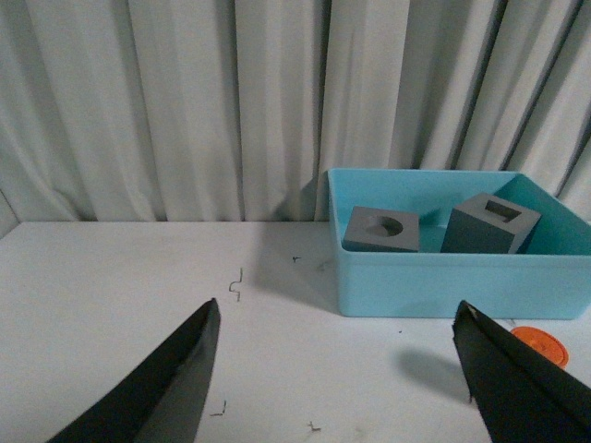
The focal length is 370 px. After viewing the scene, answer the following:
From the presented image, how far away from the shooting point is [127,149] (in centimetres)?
56.1

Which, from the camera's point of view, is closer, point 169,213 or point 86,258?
point 86,258

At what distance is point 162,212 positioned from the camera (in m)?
0.642

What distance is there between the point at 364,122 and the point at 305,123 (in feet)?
0.286

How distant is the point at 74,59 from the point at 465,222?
1.867 ft

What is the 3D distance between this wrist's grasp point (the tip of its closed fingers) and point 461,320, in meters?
0.035

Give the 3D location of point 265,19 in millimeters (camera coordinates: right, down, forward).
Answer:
(-37, -258, 456)

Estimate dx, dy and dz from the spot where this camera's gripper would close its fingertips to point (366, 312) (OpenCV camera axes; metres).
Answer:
(0.077, 0.083, 0.347)

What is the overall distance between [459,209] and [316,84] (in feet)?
0.877

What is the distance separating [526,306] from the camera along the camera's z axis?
1.446ft

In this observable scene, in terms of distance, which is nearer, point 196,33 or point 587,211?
point 196,33

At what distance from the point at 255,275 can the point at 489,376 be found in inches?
17.80

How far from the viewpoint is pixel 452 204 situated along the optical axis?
620 millimetres

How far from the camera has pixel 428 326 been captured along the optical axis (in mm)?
445

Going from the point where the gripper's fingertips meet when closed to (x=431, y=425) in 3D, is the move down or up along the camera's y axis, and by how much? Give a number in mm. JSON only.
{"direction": "down", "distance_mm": 164}

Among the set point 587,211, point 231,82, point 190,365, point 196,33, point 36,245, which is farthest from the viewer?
point 587,211

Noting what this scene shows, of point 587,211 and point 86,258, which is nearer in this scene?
point 86,258

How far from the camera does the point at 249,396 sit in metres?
0.365

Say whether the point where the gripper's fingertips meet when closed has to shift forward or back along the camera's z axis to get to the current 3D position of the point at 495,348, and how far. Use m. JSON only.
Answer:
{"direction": "back", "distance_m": 0.021}

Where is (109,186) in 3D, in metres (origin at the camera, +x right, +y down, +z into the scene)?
(-0.300, -0.065, 0.592)

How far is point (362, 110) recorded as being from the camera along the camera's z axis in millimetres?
530

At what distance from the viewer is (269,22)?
0.458m

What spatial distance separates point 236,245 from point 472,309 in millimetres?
510

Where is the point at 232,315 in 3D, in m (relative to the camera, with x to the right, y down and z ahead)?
(-0.078, 0.110, 0.459)

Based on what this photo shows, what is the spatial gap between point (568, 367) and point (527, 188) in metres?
0.279

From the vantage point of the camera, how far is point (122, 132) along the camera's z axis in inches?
21.34

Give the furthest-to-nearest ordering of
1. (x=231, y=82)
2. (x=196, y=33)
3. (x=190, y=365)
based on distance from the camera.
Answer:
(x=231, y=82), (x=196, y=33), (x=190, y=365)
